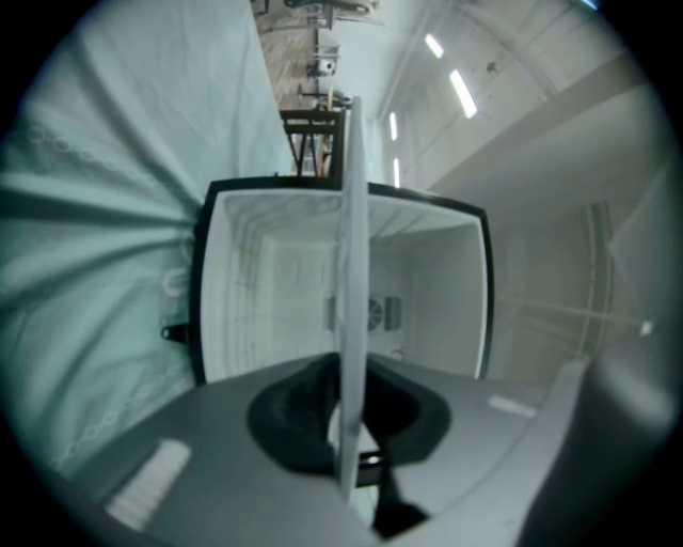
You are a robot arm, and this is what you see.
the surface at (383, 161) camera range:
165 in.
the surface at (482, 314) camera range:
8 in.
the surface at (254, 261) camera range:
11 in.
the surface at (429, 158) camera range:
107 in.
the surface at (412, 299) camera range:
15 in.
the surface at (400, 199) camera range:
8 in.
